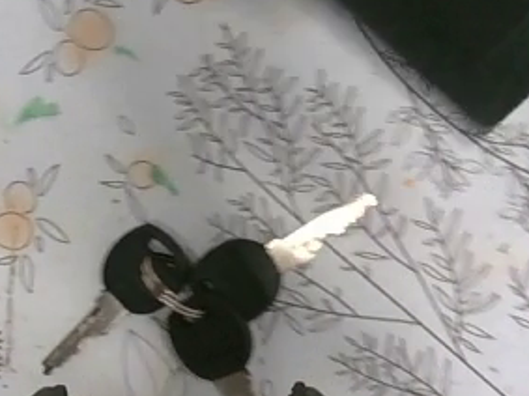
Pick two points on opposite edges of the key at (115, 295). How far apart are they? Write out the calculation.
Actual size ≈ 5.2 cm
Endpoints: (44, 360), (175, 241)
Size in the image = √((175 − 44)² + (360 − 241)²) = 177 px
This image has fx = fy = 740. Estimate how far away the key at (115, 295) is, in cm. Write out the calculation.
Distance = focal length × actual size / size in the image = 740 × 5.2 / 177 = 21.7 cm
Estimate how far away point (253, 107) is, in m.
0.20
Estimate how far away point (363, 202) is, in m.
0.20
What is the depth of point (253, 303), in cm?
19.8
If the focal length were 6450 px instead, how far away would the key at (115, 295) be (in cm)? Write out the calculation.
Distance = focal length × actual size / size in the image = 6450 × 5.2 / 177 = 189.5 cm
